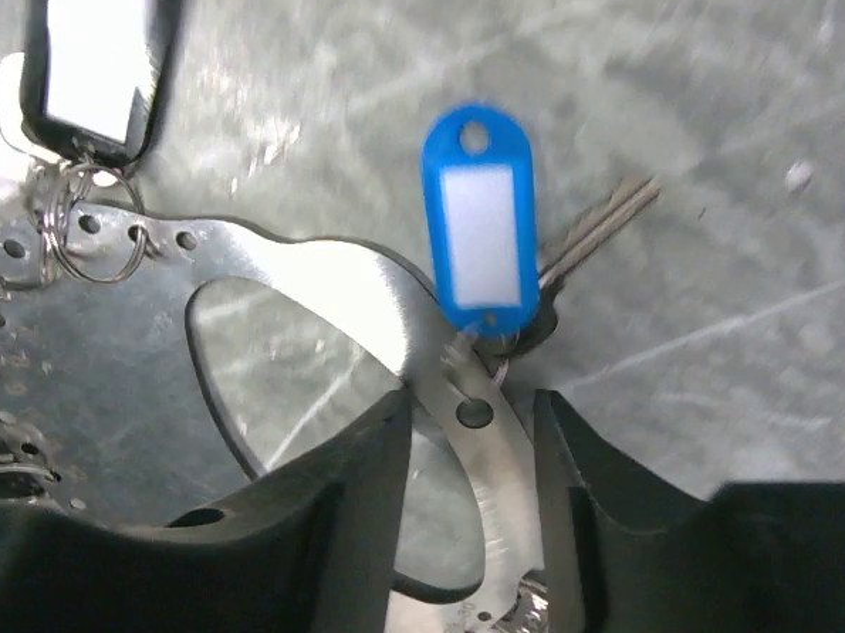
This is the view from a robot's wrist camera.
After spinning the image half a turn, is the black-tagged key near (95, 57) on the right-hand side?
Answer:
yes
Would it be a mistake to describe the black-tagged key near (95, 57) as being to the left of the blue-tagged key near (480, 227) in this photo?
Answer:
no
